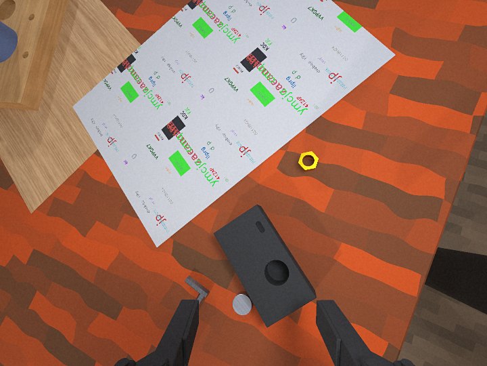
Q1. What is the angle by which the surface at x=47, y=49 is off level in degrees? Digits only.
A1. 90

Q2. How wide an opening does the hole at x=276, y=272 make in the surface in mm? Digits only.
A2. 20

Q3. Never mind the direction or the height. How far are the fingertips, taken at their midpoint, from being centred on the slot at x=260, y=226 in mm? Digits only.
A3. 52

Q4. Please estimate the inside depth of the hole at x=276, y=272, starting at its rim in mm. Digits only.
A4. 19

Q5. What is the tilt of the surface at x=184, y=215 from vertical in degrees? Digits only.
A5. 90

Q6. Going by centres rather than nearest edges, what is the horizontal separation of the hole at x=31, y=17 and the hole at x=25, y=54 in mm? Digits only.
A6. 53

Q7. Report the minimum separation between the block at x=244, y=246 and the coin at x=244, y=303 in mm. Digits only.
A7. 7

